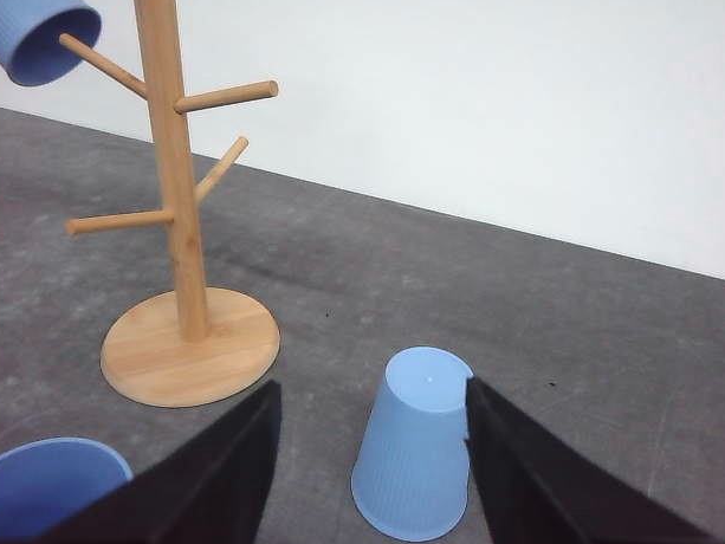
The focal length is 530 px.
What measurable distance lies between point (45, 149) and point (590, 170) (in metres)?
0.784

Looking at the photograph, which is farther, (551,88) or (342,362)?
(551,88)

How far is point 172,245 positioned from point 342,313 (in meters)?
0.195

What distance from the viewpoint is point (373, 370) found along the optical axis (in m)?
0.482

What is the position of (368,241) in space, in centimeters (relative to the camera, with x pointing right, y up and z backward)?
(0.7, 3.8, -67.2)

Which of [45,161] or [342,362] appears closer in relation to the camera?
[342,362]

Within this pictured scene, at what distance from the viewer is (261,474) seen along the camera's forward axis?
0.345ft

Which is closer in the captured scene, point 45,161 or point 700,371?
point 700,371

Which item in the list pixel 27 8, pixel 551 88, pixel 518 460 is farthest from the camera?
pixel 551 88

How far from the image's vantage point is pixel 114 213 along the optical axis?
680 millimetres

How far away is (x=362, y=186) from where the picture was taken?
2.583 feet

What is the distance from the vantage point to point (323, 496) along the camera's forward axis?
376mm

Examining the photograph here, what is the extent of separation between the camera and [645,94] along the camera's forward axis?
60.7 cm

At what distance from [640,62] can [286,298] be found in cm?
47.1

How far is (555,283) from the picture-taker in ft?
2.061

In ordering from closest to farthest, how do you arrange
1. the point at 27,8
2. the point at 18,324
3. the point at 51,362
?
the point at 27,8
the point at 51,362
the point at 18,324

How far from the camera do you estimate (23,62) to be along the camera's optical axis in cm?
38.9

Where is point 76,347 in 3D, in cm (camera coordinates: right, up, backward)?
(-25.1, -6.6, -47.7)

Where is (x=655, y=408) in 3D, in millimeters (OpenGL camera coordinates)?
(260, -121, -471)

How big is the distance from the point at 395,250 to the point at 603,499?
589 millimetres

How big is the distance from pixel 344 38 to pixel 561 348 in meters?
0.468

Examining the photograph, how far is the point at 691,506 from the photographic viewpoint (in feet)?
1.283

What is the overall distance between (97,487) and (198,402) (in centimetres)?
15.3
